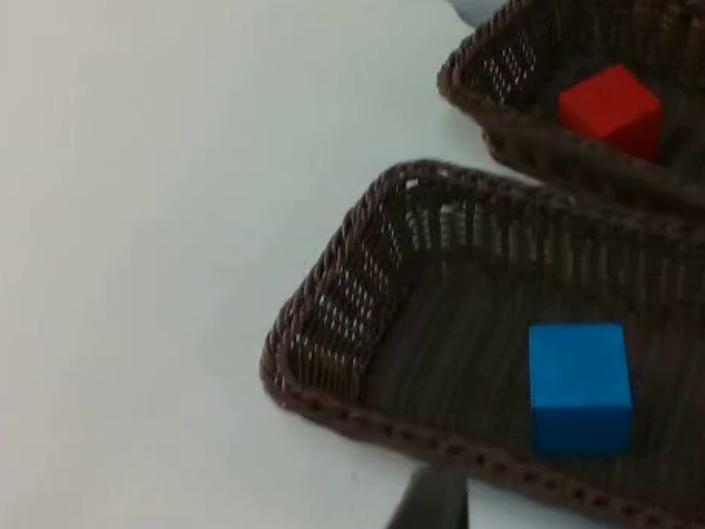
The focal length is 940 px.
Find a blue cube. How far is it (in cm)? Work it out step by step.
Pixel: (580, 387)
Edges: (580, 323), (580, 455)
Apparent span = 455 - 323 = 132 px
Real span ~ 7.0 cm
Distance from the camera = focal length * real span / apparent span = 940 * 7.0 / 132 = 49.8 cm
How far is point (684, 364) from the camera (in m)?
0.54
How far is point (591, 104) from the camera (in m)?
0.61
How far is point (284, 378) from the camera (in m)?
0.47
